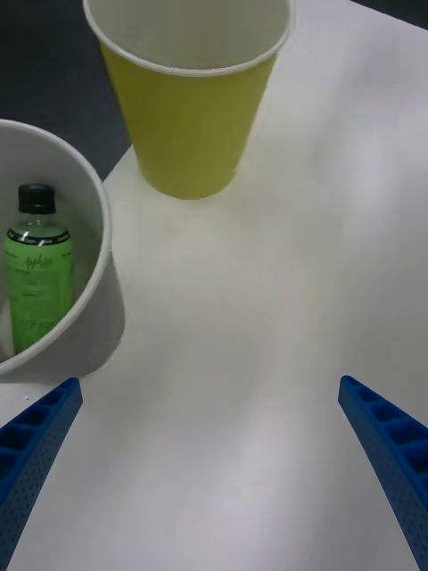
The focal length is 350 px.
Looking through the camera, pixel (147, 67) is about 12.2 in away.
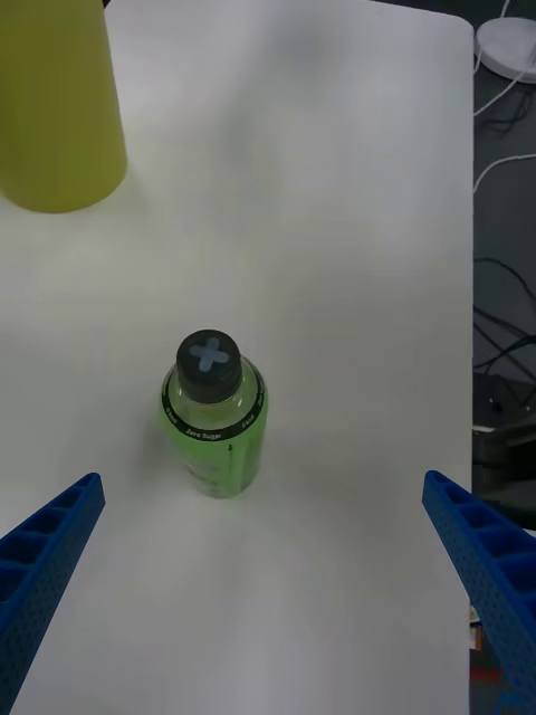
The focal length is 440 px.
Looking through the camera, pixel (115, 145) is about 19.6 in away.
